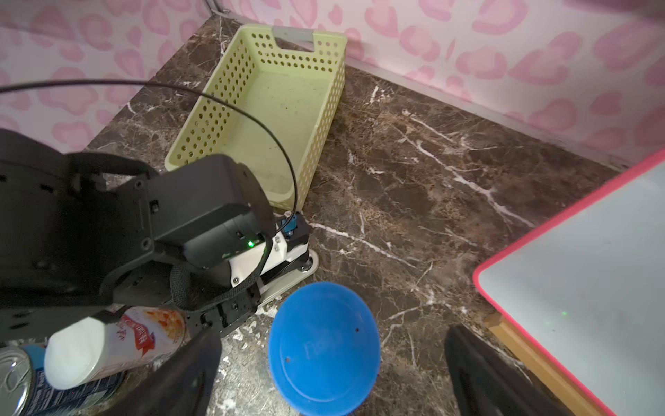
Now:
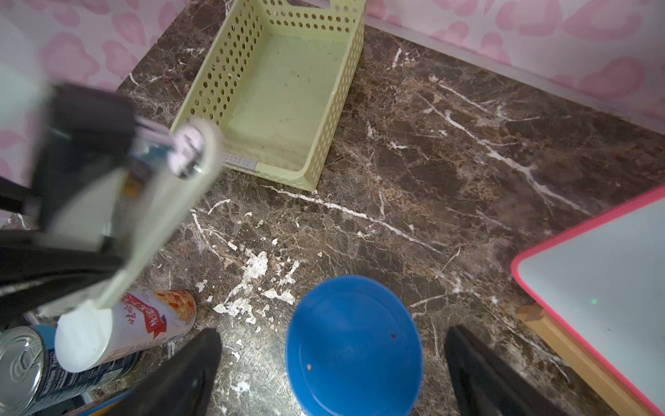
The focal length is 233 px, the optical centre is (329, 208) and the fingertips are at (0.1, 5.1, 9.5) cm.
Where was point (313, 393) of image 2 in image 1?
[292, 382]
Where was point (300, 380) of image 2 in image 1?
[281, 372]
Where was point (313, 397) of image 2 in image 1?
[291, 385]
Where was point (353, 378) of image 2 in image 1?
[323, 366]
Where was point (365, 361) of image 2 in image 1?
[335, 351]
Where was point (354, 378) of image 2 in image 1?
[324, 366]
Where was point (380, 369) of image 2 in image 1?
[344, 358]
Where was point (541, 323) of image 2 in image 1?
[500, 328]
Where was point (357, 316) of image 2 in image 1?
[329, 315]
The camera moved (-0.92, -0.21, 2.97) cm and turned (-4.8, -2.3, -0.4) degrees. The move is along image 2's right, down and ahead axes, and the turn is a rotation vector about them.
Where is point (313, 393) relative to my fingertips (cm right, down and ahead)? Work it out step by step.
Match in image 1: (292, 382)
Lens distortion: small
With the camera's turn undone = (292, 382) rotated by (4.8, 2.3, 0.4) degrees = (302, 352)
Disparity in y = 352 − 393 = -41 px
Pixels from centre = 352 − 208 = 144 px
Depth = (focal length × move down − pixels from centre × move ahead) ÷ disparity = (233 × (-0.21) − 144 × 2.97) ÷ (-41) = (-48.93 − 427.68) ÷ (-41) = -476.61 ÷ (-41) = 11.6 cm
Right of the camera ≈ -0.8 cm
Down from the camera ≈ 8.6 cm
Offset = (right, down, depth) − fingertips = (-0.8, 8.6, 11.6) − (0.1, 5.1, 9.5) = (-0.9, 3.5, 2.1) cm
Would the fingertips close on that exact spot? no
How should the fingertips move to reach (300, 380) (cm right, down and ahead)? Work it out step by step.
Match in image 1: (281, 372)
Lens distortion: small
With the camera's turn undone = (281, 372) rotated by (4.8, 2.3, 0.4) degrees = (292, 343)
Disparity in y = 343 − 380 = -37 px
Pixels from centre = 343 − 208 = 135 px
Depth = (focal length × move down − pixels from centre × move ahead) ÷ disparity = (233 × (-0.21) − 135 × 2.97) ÷ (-37) = (-48.93 − 400.95) ÷ (-37) = -449.88 ÷ (-37) = 12.2 cm
Right of the camera ≈ -1.5 cm
Down from the camera ≈ 8.4 cm
Offset = (right, down, depth) − fingertips = (-1.5, 8.4, 12.2) − (0.1, 5.1, 9.5) = (-1.6, 3.3, 2.7) cm
Would the fingertips close on that exact spot? no
